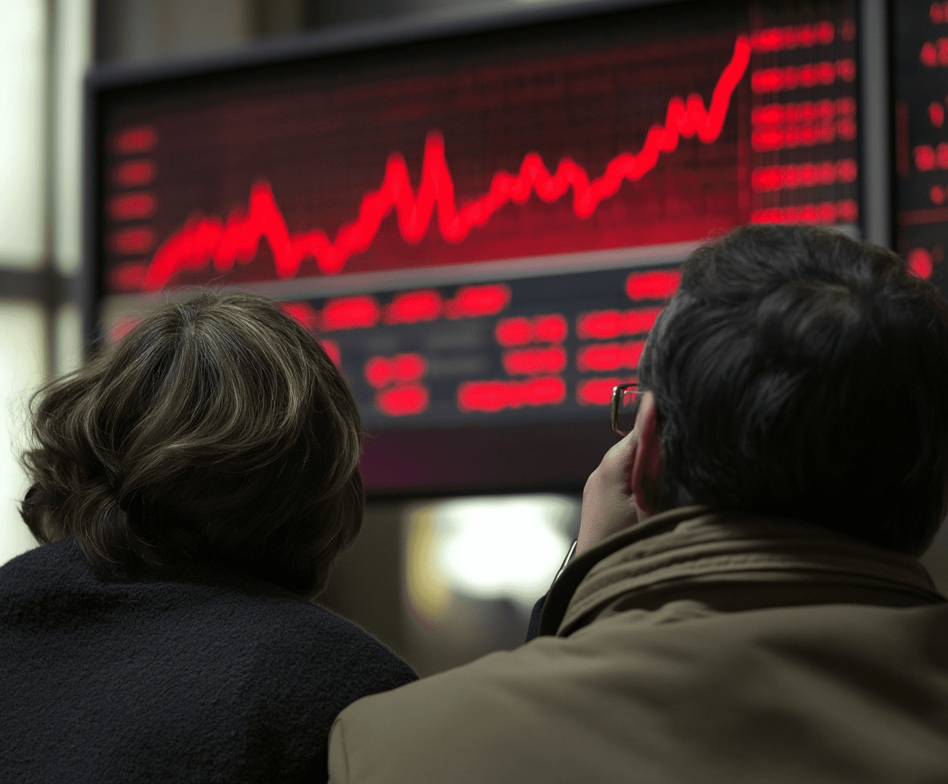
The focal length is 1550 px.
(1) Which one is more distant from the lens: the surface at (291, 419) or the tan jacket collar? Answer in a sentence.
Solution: The surface at (291, 419) lies farther out.
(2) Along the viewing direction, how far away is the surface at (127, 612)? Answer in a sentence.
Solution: I'd estimate 98.9 cm.
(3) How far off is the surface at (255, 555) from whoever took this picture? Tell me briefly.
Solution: Close to 103.6 cm.
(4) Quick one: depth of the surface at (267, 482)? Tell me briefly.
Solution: 102.1 cm.
